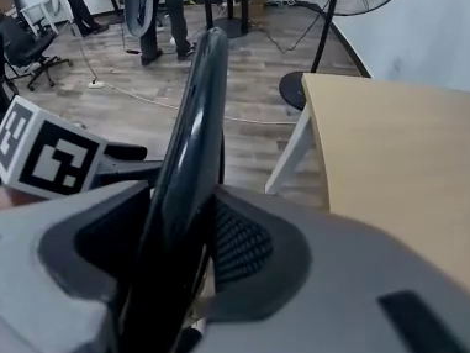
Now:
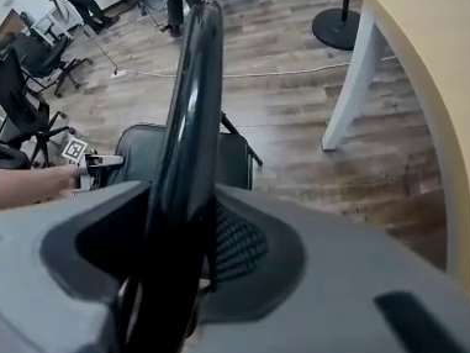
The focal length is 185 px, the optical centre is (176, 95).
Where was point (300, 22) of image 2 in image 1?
[270, 78]
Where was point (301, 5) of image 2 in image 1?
[275, 62]
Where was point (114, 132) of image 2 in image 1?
hidden
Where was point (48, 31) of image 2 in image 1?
[38, 22]
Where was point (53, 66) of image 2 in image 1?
[34, 58]
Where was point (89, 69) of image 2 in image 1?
[68, 71]
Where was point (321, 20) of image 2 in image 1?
[288, 80]
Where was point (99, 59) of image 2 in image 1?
[79, 64]
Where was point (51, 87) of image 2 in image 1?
[25, 77]
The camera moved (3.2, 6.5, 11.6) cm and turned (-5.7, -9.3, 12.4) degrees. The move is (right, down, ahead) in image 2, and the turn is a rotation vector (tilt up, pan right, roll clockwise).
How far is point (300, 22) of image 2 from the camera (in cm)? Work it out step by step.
Match in image 1: (270, 78)
Lens distortion: too large to triangulate
Depth: about 117.5 cm
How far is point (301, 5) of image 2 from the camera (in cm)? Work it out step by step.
Match in image 1: (275, 62)
Lens distortion: too large to triangulate
Depth: about 126.0 cm
